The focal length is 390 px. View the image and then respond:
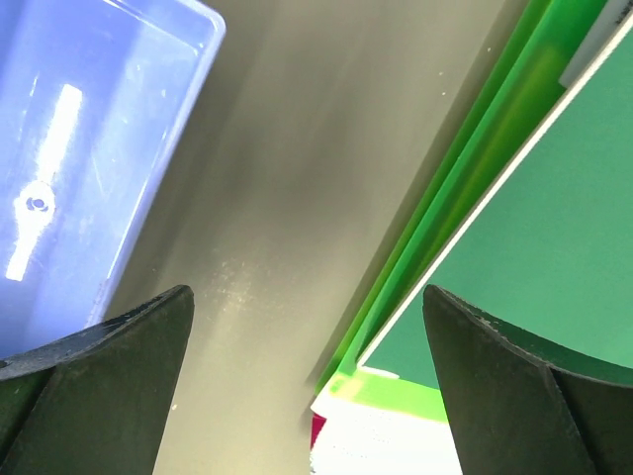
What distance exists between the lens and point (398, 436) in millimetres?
225

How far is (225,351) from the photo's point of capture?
0.647 feet

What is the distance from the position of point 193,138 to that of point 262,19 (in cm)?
5.4

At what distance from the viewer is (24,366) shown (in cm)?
7.3

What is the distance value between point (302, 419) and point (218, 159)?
6.09 inches

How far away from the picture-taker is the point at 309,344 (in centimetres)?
20.8

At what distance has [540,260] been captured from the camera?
0.18 metres

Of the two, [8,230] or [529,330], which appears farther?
[529,330]

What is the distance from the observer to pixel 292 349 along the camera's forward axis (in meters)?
0.21

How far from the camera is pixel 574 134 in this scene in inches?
5.88

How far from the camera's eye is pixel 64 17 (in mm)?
134

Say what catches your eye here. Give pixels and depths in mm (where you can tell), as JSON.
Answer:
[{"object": "violet-blue bin", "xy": [79, 148], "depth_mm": 146}, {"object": "large green ring binder", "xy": [535, 247]}]

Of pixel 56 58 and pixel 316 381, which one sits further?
pixel 316 381

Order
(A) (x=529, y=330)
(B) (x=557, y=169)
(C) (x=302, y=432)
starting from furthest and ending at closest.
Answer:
1. (C) (x=302, y=432)
2. (A) (x=529, y=330)
3. (B) (x=557, y=169)

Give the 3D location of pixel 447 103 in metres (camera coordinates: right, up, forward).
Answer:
(0.062, 0.065, 0.181)

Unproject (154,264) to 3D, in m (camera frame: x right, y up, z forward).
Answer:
(-0.072, -0.011, 0.173)

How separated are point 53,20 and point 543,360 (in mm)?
179

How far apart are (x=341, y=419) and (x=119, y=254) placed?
0.463 ft
